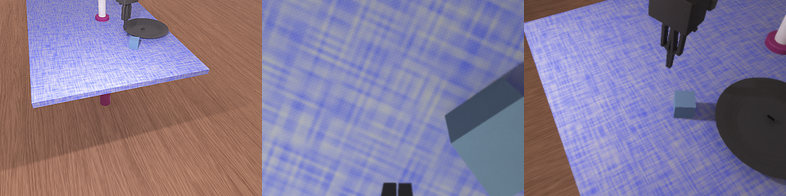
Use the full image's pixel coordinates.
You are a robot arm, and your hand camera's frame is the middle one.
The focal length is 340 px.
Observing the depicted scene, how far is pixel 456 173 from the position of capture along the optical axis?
25.1 centimetres

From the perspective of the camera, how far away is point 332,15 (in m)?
0.225

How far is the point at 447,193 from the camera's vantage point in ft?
0.839

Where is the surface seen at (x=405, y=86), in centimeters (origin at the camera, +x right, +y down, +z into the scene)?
(0.9, -0.8, 23.5)

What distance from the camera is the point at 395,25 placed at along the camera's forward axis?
8.81 inches

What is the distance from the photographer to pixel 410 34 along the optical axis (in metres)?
0.225

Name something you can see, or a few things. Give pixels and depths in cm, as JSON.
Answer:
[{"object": "block", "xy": [502, 141], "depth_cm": 19.1}]

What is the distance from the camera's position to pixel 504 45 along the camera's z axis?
22.2 cm

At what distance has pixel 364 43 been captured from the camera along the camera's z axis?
0.750 ft

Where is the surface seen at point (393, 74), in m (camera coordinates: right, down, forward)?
(0.000, -0.016, 0.233)

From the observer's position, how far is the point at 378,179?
25.6 centimetres
